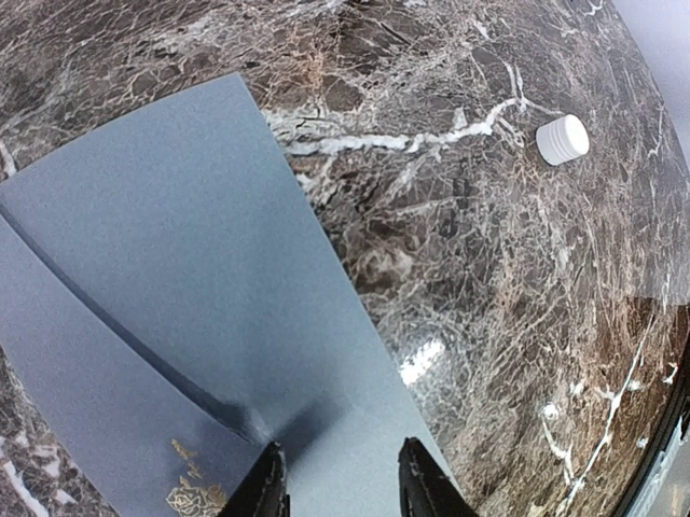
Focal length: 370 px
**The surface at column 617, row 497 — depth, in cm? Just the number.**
20.8

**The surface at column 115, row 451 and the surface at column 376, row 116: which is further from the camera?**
surface at column 376, row 116

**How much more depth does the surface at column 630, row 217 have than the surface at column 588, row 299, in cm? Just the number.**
3.8

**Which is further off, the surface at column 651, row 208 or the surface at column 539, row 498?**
surface at column 651, row 208

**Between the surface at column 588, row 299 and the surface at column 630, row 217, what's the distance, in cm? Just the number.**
10.5

